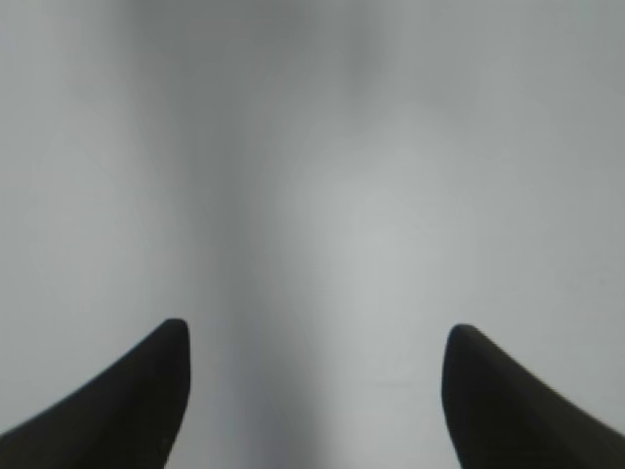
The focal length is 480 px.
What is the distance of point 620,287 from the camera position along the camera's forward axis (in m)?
0.230

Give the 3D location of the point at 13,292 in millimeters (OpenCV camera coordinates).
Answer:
(-150, 37, 242)

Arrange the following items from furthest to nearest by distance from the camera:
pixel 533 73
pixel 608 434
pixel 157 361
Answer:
pixel 533 73 > pixel 157 361 > pixel 608 434

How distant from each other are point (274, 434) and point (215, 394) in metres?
0.038

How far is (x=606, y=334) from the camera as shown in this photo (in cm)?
23.5

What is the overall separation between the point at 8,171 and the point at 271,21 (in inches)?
5.61

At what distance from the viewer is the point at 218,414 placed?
0.832ft

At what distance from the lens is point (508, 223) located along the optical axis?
22.6cm

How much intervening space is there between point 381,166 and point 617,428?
0.181 m

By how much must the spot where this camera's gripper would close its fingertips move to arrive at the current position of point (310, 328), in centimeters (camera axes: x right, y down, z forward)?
(-0.4, 2.3, 12.0)

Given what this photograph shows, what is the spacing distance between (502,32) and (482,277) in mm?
111

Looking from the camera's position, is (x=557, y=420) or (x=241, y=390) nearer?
(x=557, y=420)

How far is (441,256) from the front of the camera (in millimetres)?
230

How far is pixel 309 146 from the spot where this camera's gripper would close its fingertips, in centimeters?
12.0

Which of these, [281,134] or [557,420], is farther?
[281,134]

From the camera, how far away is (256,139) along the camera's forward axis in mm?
222

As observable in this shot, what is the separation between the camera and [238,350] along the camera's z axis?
9.65 inches

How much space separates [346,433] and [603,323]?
138mm

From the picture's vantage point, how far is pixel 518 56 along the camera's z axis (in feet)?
0.690

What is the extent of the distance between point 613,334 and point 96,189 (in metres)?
0.258

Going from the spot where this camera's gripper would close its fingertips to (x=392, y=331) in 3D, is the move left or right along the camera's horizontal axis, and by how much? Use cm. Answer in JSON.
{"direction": "right", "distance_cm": 3.7}

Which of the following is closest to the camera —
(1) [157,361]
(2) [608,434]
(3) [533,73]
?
(2) [608,434]

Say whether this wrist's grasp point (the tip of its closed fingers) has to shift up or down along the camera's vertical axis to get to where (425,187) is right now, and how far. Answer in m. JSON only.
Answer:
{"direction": "up", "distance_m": 0.047}

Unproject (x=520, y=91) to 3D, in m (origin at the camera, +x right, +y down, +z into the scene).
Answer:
(0.091, -0.056, 0.213)

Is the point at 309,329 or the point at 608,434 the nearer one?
the point at 608,434

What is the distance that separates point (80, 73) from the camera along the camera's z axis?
218 millimetres

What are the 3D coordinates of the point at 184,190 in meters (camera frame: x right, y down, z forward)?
(-0.061, -0.014, 0.228)
